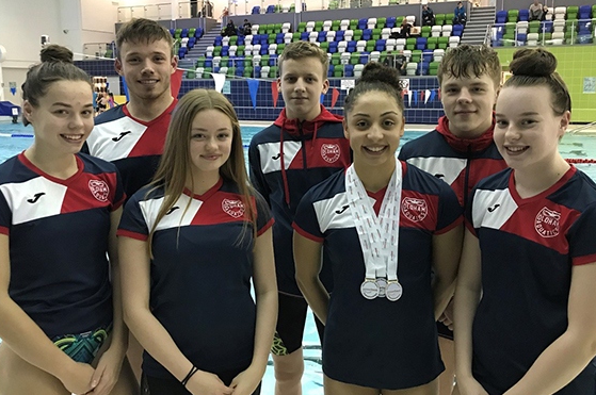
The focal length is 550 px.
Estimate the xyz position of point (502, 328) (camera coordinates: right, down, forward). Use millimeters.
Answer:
(566, 363, 1518)

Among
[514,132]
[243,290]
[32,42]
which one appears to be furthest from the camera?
[32,42]

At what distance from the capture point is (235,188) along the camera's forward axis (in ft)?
5.80

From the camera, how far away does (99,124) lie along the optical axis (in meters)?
2.17

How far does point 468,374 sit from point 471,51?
1122mm

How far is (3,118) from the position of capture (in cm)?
2091

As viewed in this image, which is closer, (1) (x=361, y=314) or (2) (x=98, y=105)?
(1) (x=361, y=314)

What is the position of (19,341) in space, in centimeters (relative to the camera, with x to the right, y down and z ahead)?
(-77, 40, 152)

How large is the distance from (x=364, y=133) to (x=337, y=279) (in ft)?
1.49

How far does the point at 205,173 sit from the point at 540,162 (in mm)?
976

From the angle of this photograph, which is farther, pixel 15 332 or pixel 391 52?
pixel 391 52

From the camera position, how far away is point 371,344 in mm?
1635

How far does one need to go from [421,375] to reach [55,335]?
3.56ft

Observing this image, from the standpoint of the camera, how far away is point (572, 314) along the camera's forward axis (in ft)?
4.52

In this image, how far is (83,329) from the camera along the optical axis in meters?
1.64

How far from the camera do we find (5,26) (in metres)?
22.6

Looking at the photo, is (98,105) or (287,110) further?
(98,105)

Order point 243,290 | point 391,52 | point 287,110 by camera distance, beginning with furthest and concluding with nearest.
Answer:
1. point 391,52
2. point 287,110
3. point 243,290

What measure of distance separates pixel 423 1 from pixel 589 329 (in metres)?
22.2

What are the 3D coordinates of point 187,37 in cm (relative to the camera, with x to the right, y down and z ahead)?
(-480, -692, 2402)

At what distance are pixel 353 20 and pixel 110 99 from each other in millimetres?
10193

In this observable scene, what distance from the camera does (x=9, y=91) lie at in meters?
22.5

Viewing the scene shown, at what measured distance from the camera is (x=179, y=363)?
5.20ft
